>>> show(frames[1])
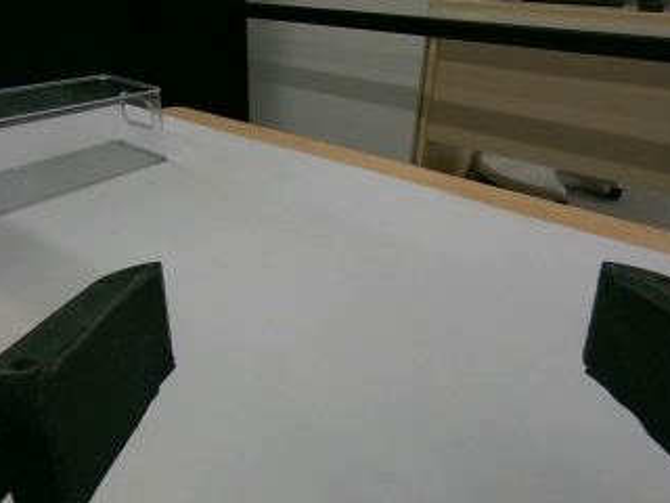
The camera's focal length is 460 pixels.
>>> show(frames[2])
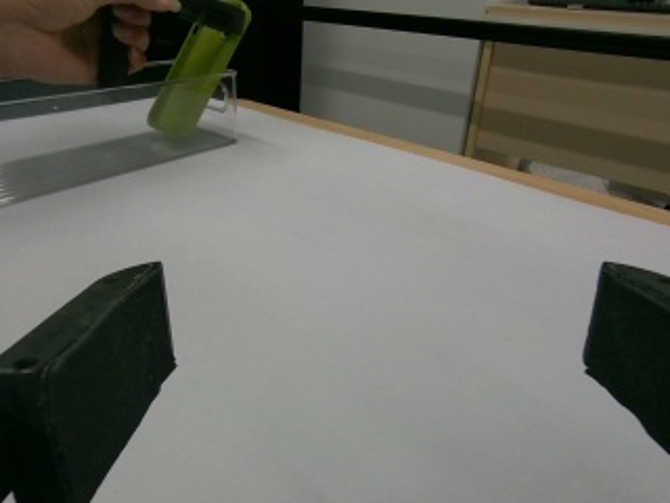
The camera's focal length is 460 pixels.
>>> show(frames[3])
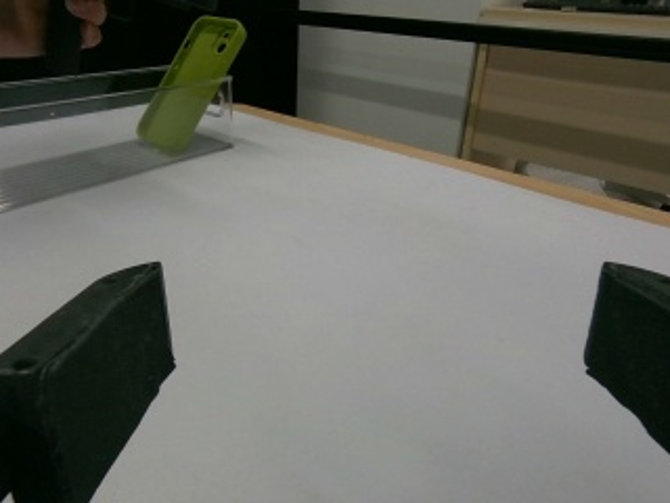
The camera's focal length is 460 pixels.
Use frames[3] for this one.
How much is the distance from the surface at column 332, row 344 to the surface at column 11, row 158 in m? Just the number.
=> 0.286
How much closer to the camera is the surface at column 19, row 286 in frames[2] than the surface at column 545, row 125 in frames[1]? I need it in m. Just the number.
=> 1.091
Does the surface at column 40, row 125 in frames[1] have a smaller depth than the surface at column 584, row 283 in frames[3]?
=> No.
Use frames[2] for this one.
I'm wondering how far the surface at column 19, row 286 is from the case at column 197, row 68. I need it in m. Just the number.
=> 0.298
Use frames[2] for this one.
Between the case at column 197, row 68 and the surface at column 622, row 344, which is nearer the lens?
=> surface at column 622, row 344
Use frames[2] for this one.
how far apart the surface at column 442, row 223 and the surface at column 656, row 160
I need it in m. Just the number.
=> 1.228
